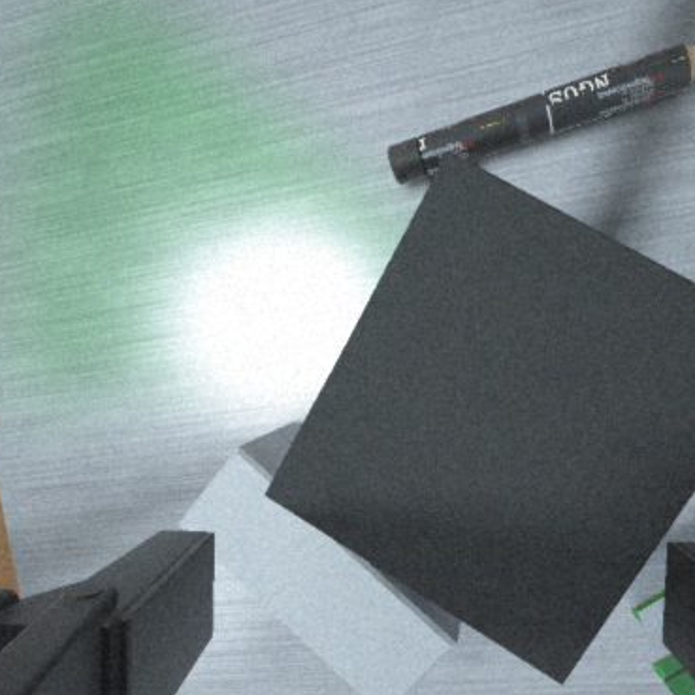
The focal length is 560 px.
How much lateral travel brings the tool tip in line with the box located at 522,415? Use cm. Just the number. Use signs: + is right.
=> 1.7
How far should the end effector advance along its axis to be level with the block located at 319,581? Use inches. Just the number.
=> 2.5
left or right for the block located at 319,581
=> left
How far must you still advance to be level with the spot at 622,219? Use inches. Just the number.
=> 3.3
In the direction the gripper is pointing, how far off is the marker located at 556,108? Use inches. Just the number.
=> 2.9
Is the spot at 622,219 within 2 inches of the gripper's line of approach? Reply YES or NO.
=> NO
